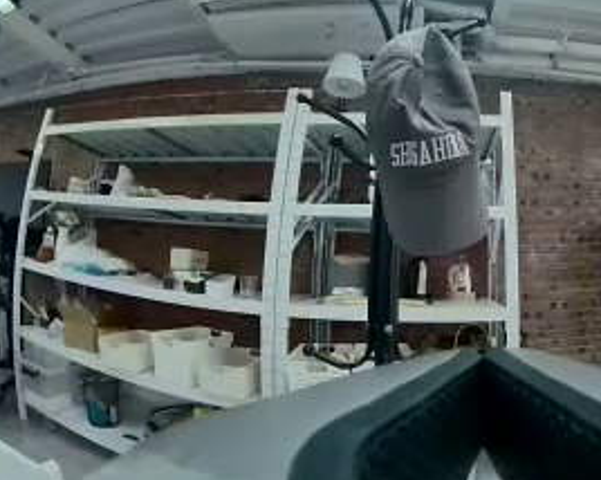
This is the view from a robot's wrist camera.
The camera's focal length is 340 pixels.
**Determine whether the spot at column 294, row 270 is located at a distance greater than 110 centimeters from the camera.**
Yes.

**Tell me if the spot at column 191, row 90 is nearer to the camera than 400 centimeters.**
Yes.

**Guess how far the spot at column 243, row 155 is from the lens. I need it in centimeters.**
219.8 centimeters, roughly.

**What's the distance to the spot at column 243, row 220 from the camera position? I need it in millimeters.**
It's 2072 millimeters away.

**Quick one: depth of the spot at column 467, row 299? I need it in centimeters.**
That's 145.2 centimeters.

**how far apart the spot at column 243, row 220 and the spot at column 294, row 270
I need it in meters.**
I get 0.404 meters.

